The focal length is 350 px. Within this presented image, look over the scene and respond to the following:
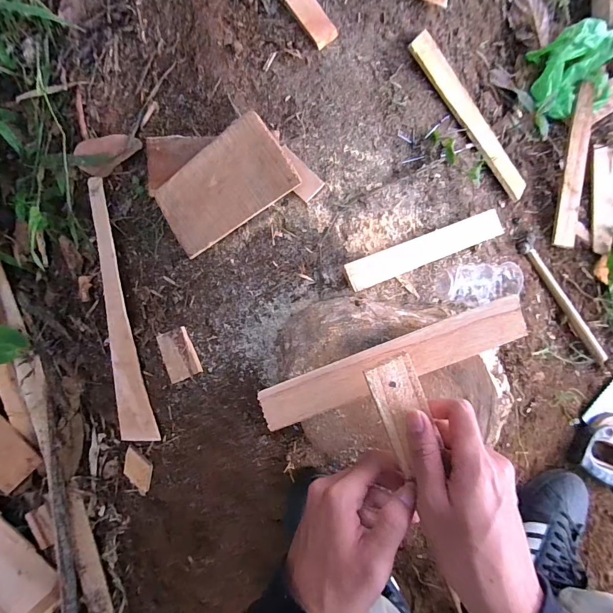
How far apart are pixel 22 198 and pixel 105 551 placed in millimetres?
629

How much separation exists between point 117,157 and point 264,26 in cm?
27.3

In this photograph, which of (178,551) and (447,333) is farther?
(178,551)

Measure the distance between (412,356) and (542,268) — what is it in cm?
38.9

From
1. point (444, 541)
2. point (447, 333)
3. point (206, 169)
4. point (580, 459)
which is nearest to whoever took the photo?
point (444, 541)

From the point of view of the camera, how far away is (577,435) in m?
0.575

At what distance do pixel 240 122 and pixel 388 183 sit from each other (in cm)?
20.8

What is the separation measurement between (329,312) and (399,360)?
0.124 m

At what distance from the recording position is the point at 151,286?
522 millimetres

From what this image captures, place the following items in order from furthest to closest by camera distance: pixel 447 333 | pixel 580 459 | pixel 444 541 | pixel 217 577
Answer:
pixel 580 459, pixel 217 577, pixel 447 333, pixel 444 541

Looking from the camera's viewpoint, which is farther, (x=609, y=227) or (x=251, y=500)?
(x=609, y=227)

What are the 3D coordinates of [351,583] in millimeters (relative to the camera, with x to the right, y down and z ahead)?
(31, 189, 244)

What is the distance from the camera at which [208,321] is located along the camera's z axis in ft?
1.619

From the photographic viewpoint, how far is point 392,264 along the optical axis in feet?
1.530

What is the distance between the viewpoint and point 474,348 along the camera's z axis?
1.011 feet

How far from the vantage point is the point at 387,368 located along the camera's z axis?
0.901ft

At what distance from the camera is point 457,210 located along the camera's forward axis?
500 millimetres

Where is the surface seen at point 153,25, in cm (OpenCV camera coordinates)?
(-20.8, -38.4, 47.3)

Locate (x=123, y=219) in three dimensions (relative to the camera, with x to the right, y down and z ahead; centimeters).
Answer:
(-27.4, -13.1, 52.7)

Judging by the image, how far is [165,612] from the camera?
0.554 m

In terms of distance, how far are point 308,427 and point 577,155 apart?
663mm

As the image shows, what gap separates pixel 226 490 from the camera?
0.501 m

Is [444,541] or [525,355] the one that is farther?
[525,355]
